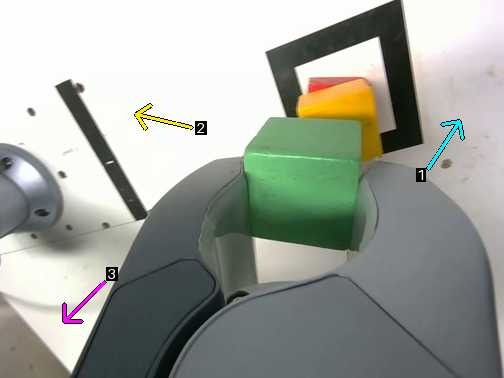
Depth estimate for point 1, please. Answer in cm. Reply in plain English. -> The range from the camera to point 1 is 23.2 cm.
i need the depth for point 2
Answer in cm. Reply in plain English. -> From the lens, point 2 is about 27.7 cm away.
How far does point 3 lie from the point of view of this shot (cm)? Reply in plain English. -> The image puts point 3 at a depth of 44.6 cm.
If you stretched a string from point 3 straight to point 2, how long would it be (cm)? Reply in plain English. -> The actual distance between point 3 and point 2 is close to 35.4 cm.
